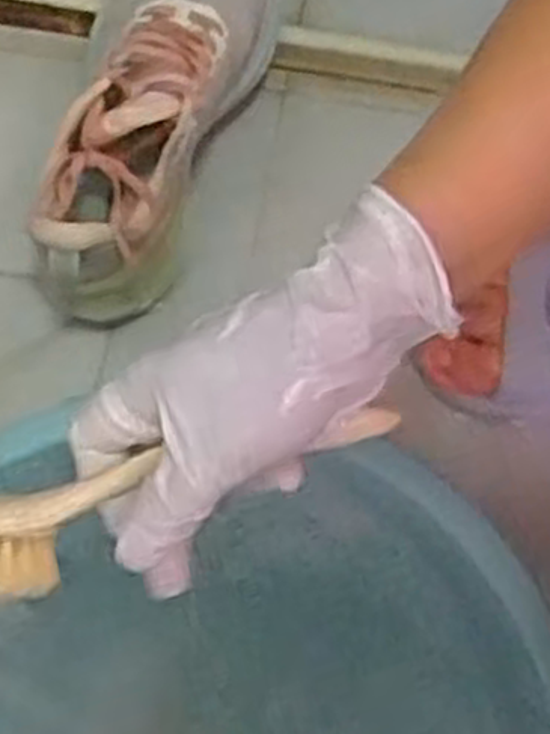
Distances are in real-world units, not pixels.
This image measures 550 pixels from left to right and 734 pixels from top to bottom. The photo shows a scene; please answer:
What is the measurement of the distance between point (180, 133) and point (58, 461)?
0.18m

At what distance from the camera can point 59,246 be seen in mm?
574

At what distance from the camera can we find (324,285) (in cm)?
38.7

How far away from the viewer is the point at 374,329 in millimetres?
392

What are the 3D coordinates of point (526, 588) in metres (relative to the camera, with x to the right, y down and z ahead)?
(0.112, 0.097, 0.515)

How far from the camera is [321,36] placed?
0.68 m

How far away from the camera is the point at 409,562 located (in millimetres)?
534

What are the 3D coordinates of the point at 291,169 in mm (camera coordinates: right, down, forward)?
(10, -125, 709)

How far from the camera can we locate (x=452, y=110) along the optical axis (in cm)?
40.2

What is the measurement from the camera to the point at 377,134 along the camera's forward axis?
0.70 meters

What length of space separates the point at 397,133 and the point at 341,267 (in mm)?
342

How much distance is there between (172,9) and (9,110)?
14.4 cm

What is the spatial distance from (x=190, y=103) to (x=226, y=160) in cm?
12.0

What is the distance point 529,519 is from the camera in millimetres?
635

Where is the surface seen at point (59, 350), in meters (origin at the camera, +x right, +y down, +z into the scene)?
(-0.123, -0.011, 0.660)

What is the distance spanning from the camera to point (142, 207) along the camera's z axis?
1.970 feet
